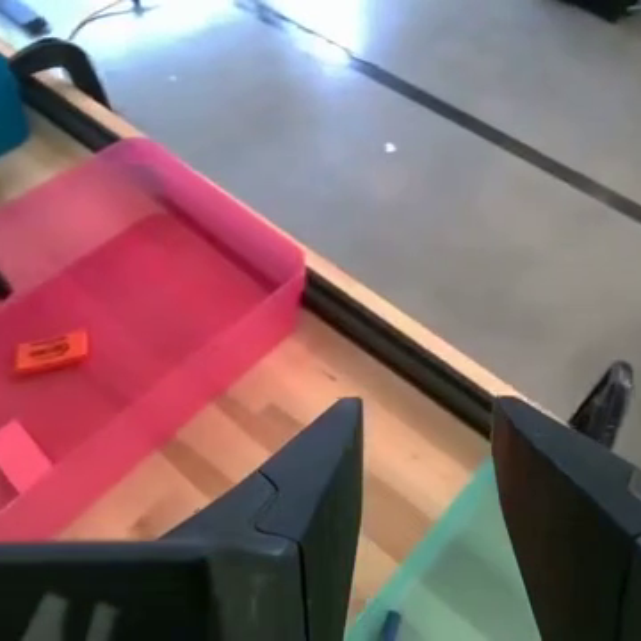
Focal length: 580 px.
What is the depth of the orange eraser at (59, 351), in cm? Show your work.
Physical size: about 4.8 cm
Endpoints: (14, 362), (87, 345)
Size in the image = sqrt((87 - 14)^2 + (362 - 345)^2) = 75 px
Depth = focal length * physical size / size in the image = 580 * 4.8 / 75 = 37.1 cm
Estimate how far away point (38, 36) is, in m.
2.100
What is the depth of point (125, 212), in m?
0.460
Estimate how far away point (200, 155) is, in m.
1.828
